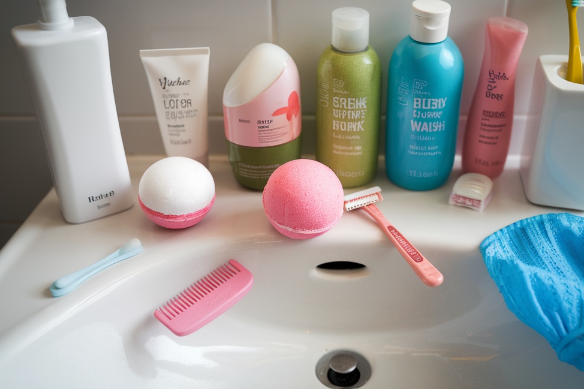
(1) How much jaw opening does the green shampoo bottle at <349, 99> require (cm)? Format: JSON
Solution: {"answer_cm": 5.7}
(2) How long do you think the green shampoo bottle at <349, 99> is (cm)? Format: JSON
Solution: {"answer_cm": 15.6}
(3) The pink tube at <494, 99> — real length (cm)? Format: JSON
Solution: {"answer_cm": 14.2}
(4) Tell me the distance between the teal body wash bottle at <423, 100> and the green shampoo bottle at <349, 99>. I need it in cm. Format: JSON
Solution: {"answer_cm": 6.5}
